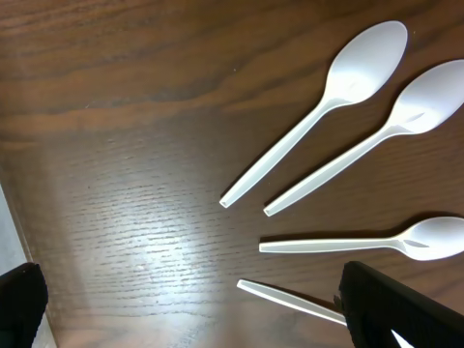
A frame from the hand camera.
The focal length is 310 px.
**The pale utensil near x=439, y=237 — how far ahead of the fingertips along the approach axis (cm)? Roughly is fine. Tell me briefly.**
12 centimetres.

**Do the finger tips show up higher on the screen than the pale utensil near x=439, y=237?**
No.

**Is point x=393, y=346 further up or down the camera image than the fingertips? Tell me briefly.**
Point x=393, y=346 is further down in the camera image.

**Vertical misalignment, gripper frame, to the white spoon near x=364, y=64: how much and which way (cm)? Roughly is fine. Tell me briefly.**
Roughly 5 centimetres up.

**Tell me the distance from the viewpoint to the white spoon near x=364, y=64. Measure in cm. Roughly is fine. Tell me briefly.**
Around 20 centimetres.

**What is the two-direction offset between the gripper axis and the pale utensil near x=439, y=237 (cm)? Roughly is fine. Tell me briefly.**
Move the gripper 19 centimetres right and 7 centimetres down.

